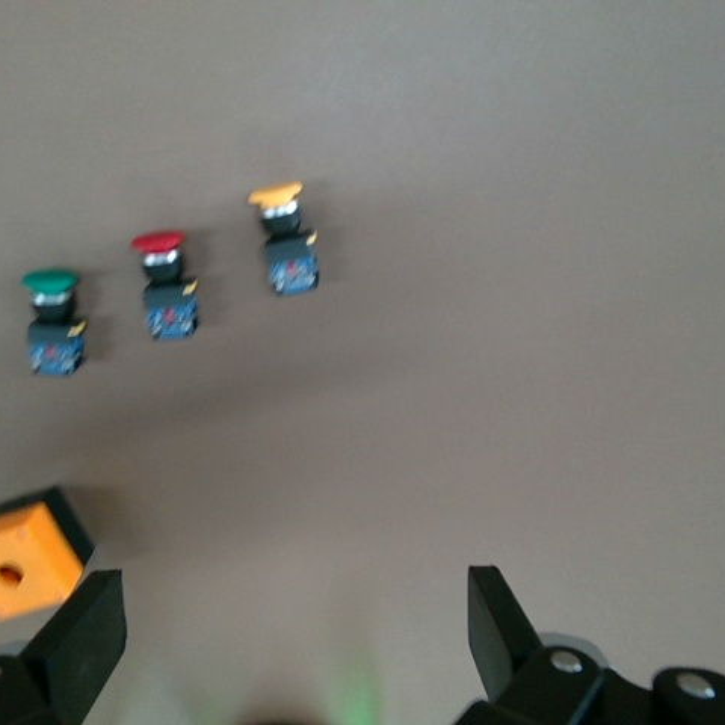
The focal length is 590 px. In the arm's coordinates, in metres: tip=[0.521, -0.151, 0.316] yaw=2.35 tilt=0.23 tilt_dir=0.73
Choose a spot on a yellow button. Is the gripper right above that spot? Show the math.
Yellow button: at (281, 240)
Going straight down, the gripper lands at: (320, 302)
Offset right in the picture ≈ -0.028 m
Offset up in the picture ≈ 0.053 m
Picture right, in the arm's axes = (cos(yaw), sin(yaw)) = (cos(2.35), sin(2.35)) = (-0.703, 0.711)
Picture up, in the arm's axes = (-sin(yaw), cos(yaw)) = (-0.711, -0.703)
Move = offset right * picture right + offset up * picture up = -0.028 * (-0.703, 0.711) + 0.053 * (-0.711, -0.703) = (-0.018, -0.057) m
New position = tip + move = (0.521, -0.151) + (-0.018, -0.057) = (0.503, -0.208) m
Length of the move = sqrt((-0.018)^2 + (-0.057)^2) = 0.060 m
Lined up (within 0.02 m)? 0.060 >= 0.02, so no
